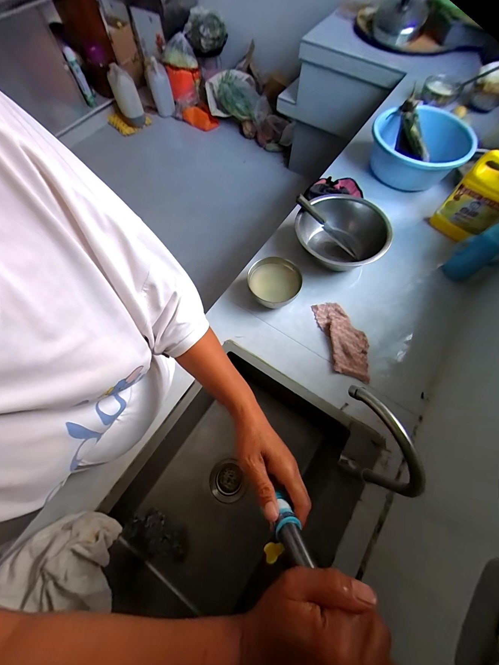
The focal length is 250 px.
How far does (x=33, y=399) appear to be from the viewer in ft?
0.687

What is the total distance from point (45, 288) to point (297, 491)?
333 millimetres

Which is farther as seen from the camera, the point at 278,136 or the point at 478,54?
the point at 278,136

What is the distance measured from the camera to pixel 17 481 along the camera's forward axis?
227 mm

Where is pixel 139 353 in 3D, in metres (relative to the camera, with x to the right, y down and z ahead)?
(-0.145, 0.028, 0.329)

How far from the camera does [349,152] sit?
3.097 ft

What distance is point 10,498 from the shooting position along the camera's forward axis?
0.237m

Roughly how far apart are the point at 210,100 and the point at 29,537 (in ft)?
8.803

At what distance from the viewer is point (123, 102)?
192.6cm

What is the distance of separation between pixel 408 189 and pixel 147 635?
1168 mm

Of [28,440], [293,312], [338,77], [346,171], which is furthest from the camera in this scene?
[338,77]

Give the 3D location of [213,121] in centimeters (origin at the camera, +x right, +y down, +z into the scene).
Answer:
(-29.5, -171.2, 202.2)

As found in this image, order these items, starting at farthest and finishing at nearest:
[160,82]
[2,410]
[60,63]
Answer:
[160,82] → [60,63] → [2,410]

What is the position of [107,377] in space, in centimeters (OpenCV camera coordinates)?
(-15.9, 5.1, 27.8)

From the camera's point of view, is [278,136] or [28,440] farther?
[278,136]

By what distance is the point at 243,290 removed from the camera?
72.8cm

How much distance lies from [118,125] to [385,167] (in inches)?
93.81

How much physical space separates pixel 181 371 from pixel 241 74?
97.81 inches

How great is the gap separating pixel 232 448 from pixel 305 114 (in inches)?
76.71

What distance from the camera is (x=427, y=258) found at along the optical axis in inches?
29.95

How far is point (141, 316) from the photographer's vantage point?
316 millimetres

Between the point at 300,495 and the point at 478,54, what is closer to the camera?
the point at 300,495

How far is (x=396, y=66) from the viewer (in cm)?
117.6
